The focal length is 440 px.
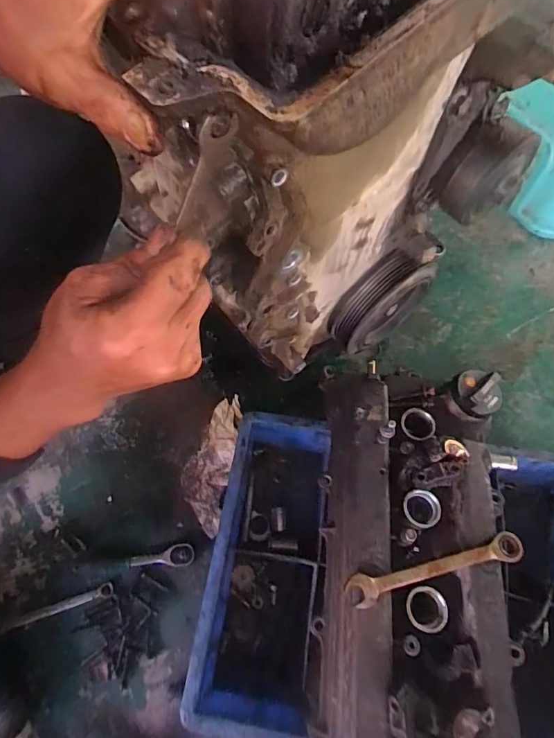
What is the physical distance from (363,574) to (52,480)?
43.6 cm

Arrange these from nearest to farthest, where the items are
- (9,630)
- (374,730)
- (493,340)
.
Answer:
(374,730), (9,630), (493,340)

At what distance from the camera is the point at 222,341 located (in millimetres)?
680

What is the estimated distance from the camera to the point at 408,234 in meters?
0.445

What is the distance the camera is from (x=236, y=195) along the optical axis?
0.930ft

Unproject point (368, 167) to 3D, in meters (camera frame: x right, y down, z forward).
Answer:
(0.062, -0.138, 0.298)

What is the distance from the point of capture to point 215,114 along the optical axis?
0.180 meters

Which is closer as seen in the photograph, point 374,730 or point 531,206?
point 374,730

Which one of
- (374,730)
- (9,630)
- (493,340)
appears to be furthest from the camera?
(493,340)

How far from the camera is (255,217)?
12.27 inches

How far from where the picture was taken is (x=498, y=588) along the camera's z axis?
1.334 feet

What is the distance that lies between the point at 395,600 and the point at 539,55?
0.424 metres

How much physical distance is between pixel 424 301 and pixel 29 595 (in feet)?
2.354

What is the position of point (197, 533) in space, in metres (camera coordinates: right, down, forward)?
(-0.103, 0.212, 0.569)

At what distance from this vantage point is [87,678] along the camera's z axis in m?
0.513

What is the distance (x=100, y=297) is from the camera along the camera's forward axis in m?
0.217

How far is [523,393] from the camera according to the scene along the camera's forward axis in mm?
681

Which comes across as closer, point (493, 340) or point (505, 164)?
point (505, 164)

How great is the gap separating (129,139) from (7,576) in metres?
0.576

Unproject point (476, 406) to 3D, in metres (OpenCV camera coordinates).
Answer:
(0.214, 0.039, 0.478)

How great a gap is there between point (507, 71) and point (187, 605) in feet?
1.978

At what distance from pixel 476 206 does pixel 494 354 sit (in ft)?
1.240

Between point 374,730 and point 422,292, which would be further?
point 422,292
